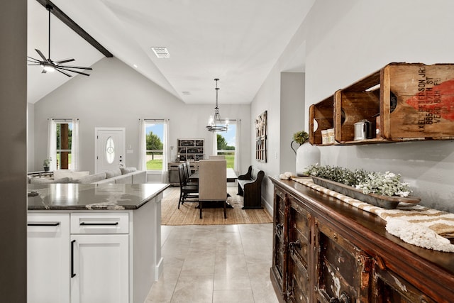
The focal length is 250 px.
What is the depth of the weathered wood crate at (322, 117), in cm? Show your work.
Opposite edges: (321, 100), (321, 144)
Real size ~ 32.2 cm
Apparent size = 144 - 100 = 44 px
Depth = focal length * real size / apparent size = 250 * 32.2 / 44 = 183.0 cm
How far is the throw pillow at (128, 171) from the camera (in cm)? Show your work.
Opposite edges: (121, 171), (136, 168)
Real size ~ 36.2 cm
Apparent size = sqrt((136 - 121)**2 + (171 - 168)**2) = 15 px
Depth = focal length * real size / apparent size = 250 * 36.2 / 15 = 603.3 cm
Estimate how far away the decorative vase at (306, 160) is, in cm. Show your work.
Opposite edges: (306, 142), (306, 174)
Real size ~ 28.2 cm
Apparent size = 174 - 142 = 32 px
Depth = focal length * real size / apparent size = 250 * 28.2 / 32 = 220.3 cm
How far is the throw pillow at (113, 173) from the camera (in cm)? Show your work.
Opposite edges: (106, 175), (121, 172)
Real size ~ 31.3 cm
Apparent size = sqrt((121 - 106)**2 + (175 - 172)**2) = 15 px
Depth = focal length * real size / apparent size = 250 * 31.3 / 15 = 521.7 cm
